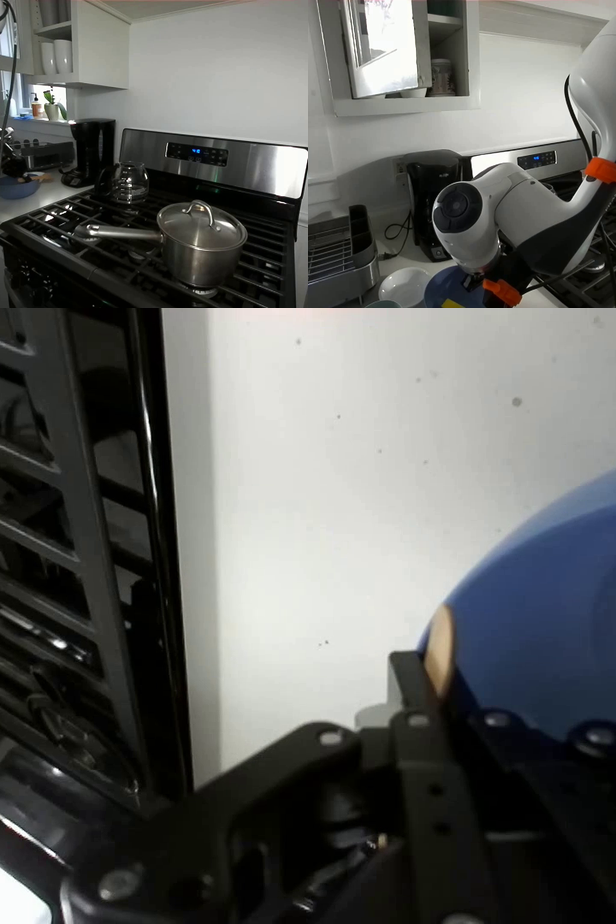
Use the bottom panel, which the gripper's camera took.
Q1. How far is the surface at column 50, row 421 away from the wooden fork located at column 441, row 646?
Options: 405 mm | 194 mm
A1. 194 mm

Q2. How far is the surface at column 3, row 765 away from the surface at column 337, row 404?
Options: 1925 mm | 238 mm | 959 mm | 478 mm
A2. 478 mm

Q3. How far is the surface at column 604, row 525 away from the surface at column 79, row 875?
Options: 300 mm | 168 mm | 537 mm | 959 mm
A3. 168 mm

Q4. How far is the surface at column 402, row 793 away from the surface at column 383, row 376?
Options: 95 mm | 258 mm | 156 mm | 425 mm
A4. 156 mm

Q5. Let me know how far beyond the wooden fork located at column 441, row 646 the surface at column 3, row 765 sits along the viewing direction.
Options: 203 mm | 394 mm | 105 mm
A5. 394 mm

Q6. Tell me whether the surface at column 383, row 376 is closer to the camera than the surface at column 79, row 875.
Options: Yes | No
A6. No

